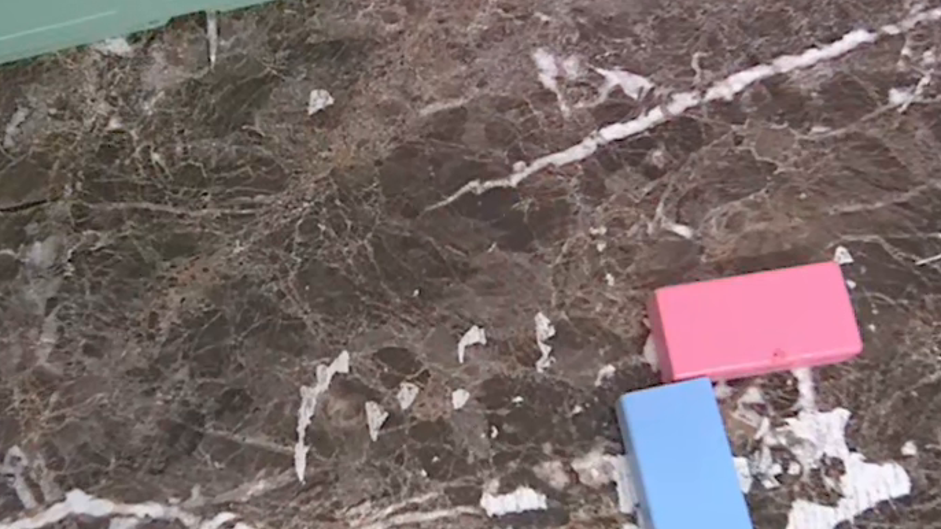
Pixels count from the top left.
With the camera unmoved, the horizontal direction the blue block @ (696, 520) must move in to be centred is left.
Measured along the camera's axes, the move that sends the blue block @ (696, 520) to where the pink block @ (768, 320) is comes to 2.8 cm right, 5.5 cm up and 1.7 cm forward.
